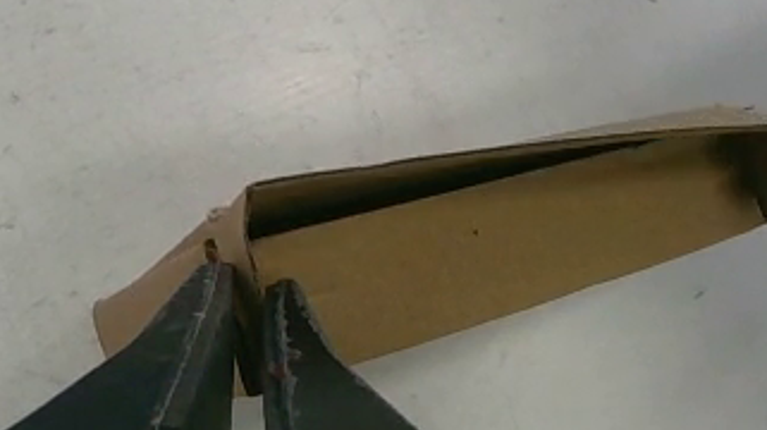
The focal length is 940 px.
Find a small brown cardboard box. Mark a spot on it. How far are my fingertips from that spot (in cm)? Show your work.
Where the fingertips would meet: pixel (247, 296), depth ≈ 14.9 cm
Small brown cardboard box: pixel (414, 249), depth ≈ 16.2 cm
Forward = object depth - fingertip depth = 16.2 - 14.9 = 1.3 cm
Right of the fingertips ≈ 2.8 cm
Down from the fingertips ≈ -0.6 cm
Straight-line distance = sqrt(forward^2 + right^2 + down^2) = sqrt(1.3^2 + 2.8^2 + (-0.6)^2) = 3.1 cm
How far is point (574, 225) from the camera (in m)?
0.18
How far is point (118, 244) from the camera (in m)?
0.23
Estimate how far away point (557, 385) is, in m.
0.27
